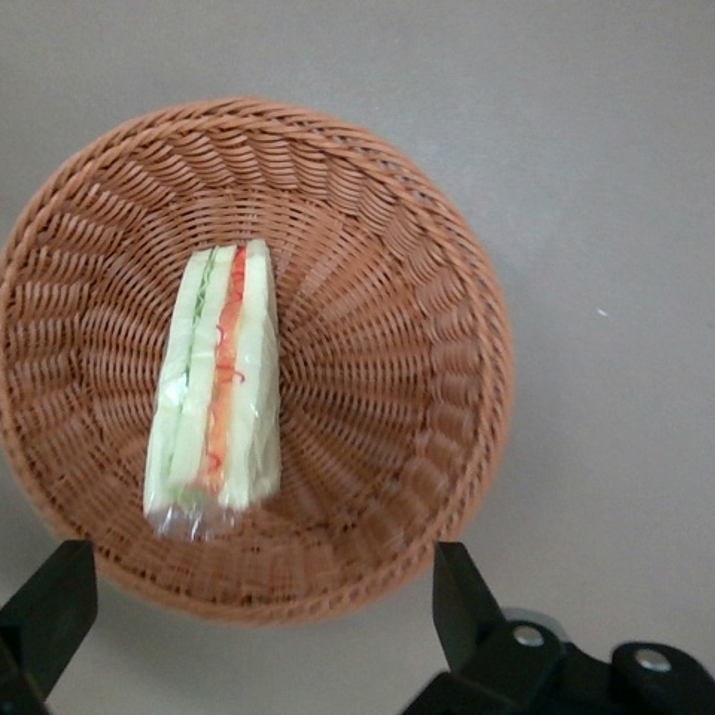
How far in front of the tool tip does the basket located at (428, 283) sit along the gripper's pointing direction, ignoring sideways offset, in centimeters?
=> About 17.0 centimeters.
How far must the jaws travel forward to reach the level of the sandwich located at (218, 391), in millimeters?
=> 109 millimeters or so.
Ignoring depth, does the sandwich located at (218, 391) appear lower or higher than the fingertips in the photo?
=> The sandwich located at (218, 391) is higher in the photo.
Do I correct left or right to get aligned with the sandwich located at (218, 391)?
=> Left, that's it.
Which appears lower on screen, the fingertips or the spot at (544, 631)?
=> The spot at (544, 631) is lower in the picture.
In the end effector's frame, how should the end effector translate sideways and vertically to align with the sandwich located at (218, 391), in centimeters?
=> Move 3.1 centimeters to the left and 2.3 centimeters up.
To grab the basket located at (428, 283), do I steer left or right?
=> The basket located at (428, 283)? right.
